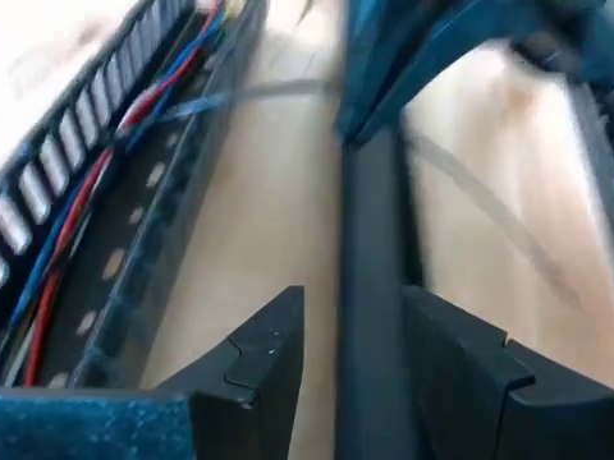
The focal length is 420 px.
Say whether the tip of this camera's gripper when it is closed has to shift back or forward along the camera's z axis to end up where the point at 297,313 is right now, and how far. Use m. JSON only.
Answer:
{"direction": "back", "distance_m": 0.023}

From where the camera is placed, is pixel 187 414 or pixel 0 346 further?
pixel 0 346

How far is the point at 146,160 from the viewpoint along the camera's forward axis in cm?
19.9

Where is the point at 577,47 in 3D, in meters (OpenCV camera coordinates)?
(0.112, -0.075, 0.169)

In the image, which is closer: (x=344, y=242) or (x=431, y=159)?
(x=344, y=242)

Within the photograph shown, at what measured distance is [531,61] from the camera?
210 millimetres

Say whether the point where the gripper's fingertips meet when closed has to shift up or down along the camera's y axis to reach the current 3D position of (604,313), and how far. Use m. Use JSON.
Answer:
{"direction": "down", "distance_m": 0.022}

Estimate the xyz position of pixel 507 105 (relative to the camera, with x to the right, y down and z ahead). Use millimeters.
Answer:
(150, -93, 306)

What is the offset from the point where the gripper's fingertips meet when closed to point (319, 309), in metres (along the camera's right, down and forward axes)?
(-0.007, 0.013, 0.061)

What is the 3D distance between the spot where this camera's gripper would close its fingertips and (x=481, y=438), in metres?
0.050

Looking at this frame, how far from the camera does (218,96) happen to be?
239 millimetres

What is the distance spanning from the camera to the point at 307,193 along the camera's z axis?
0.685 feet

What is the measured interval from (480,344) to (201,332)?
11.0 centimetres

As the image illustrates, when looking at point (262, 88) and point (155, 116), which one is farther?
point (262, 88)

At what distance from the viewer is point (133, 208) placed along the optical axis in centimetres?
18.0

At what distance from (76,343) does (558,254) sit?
0.231m

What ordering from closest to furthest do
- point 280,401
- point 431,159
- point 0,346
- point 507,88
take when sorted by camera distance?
point 280,401 < point 0,346 < point 431,159 < point 507,88

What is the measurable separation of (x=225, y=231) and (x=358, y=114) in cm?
7.7

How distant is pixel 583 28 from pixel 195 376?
194mm

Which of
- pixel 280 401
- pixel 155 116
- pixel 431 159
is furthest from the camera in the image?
pixel 431 159

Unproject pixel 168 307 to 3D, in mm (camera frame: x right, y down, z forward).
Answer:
(-52, 29, 157)

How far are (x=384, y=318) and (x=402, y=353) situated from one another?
0.62 inches

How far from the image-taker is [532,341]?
0.184 metres

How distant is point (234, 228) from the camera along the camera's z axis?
18.6 cm

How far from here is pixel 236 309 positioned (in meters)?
0.163

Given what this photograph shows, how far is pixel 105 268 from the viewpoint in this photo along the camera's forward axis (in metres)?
0.160

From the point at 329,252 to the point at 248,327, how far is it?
0.371 ft
